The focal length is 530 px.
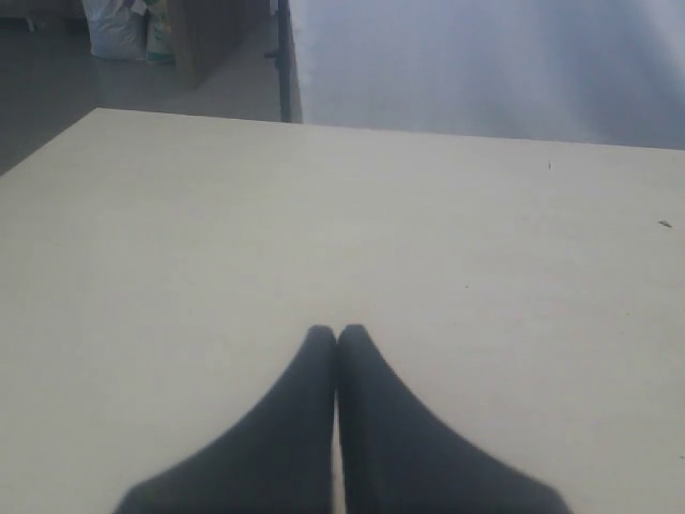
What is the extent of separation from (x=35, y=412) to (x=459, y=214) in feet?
1.216

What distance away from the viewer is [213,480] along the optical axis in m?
0.057

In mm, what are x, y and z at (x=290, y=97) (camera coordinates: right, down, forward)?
(-87, -235, 917)

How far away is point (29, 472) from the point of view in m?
0.275

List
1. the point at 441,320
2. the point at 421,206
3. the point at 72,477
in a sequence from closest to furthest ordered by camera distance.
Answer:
1. the point at 72,477
2. the point at 441,320
3. the point at 421,206

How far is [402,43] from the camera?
87.5cm

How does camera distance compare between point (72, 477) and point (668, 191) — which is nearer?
point (72, 477)

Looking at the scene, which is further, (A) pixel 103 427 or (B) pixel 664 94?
(B) pixel 664 94

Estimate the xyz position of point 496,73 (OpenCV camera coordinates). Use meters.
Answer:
(0.266, -0.273, 0.905)

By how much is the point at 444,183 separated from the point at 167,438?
0.370 m

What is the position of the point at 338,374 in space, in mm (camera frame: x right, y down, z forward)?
(0, 25, 92)

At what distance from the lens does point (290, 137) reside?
637mm

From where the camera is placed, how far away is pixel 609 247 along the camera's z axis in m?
0.466

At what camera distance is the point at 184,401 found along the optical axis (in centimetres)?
31.6

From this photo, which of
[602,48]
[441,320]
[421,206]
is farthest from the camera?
[602,48]

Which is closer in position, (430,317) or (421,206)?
(430,317)

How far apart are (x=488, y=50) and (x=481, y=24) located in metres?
0.046

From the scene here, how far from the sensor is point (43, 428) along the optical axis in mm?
297

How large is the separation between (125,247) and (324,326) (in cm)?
18.9

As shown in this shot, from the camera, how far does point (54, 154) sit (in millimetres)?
575

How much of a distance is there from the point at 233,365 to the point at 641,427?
0.248 metres

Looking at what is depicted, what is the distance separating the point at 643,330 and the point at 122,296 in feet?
1.240

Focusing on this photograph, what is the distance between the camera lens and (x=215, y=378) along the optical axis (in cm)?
33.1
